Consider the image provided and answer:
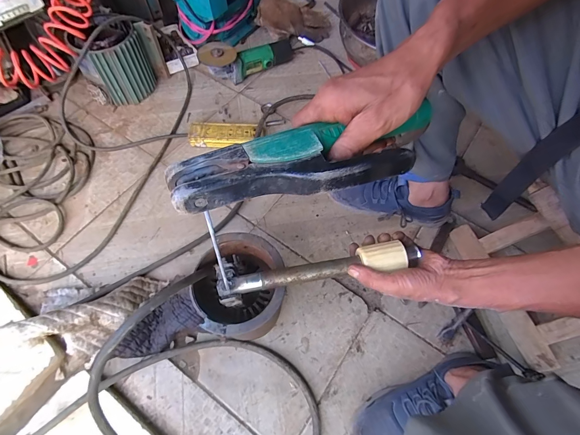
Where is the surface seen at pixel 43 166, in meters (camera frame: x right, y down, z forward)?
(-0.577, -0.120, 0.734)

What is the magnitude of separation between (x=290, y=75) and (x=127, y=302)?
716 millimetres

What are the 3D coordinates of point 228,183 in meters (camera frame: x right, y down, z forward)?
(-0.049, -0.027, 0.247)

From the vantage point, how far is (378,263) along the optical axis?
0.419 metres

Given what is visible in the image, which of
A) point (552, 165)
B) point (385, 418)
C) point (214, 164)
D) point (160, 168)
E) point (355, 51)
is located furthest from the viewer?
point (355, 51)

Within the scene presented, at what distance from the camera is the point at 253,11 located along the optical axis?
93.7cm

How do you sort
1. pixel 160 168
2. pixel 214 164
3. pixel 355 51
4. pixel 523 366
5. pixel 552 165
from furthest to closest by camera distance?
pixel 355 51 → pixel 160 168 → pixel 523 366 → pixel 552 165 → pixel 214 164

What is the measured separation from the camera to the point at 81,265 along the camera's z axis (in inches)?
24.78

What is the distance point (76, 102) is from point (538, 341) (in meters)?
1.164

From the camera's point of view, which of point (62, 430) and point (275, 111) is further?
point (275, 111)

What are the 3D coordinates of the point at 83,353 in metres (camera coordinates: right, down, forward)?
(-0.364, 0.240, 0.555)

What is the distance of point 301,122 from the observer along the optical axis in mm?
292

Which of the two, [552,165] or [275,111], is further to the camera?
[275,111]

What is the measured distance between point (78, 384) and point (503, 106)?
76.3 centimetres

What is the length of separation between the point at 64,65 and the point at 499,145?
3.460 feet

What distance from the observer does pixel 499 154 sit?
780mm

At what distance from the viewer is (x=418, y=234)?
688 mm

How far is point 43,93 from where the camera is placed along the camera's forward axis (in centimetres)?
82.1

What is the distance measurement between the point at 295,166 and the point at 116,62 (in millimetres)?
706

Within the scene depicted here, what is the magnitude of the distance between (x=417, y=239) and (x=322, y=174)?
1.666ft

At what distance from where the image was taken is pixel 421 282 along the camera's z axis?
39.3 centimetres

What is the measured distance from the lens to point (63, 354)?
0.551 metres

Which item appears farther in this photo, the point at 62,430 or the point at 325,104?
the point at 62,430
